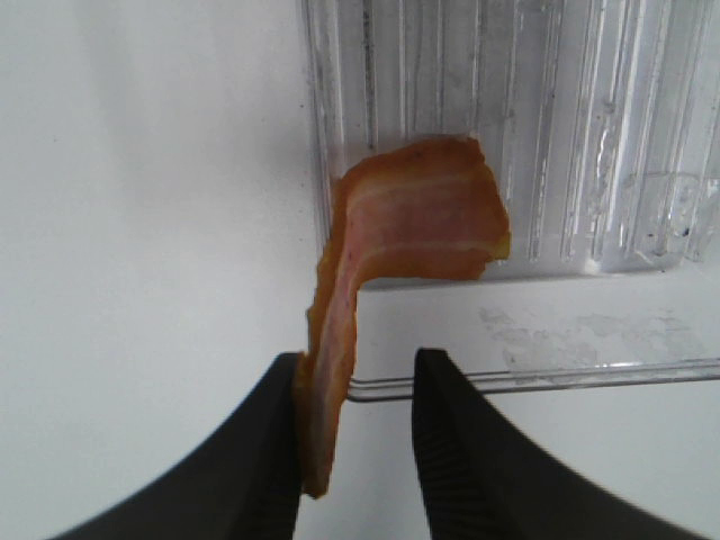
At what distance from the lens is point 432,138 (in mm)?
175

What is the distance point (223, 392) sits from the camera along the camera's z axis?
0.691 feet

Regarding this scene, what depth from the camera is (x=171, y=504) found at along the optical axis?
66mm

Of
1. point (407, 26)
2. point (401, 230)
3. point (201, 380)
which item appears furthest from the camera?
point (201, 380)

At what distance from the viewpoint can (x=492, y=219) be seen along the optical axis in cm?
18.3

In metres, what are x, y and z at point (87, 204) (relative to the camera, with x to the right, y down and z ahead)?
(-0.086, -0.013, 0.178)

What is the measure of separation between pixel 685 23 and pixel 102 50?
0.17 meters

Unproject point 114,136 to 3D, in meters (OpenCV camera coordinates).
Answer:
(-0.074, -0.033, 0.170)

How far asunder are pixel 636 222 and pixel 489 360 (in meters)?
0.07

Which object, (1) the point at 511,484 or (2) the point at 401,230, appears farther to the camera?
(2) the point at 401,230

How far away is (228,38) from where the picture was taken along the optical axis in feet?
0.53

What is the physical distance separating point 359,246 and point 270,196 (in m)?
0.03

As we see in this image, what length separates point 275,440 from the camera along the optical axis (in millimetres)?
84

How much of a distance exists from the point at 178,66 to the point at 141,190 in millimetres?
41

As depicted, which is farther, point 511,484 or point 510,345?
point 510,345

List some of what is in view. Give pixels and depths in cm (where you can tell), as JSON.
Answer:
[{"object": "clear tray", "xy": [585, 169]}, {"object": "bacon strip", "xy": [416, 215], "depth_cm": 18.0}]

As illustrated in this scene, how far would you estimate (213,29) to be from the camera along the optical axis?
15.9 cm

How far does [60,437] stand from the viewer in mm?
215
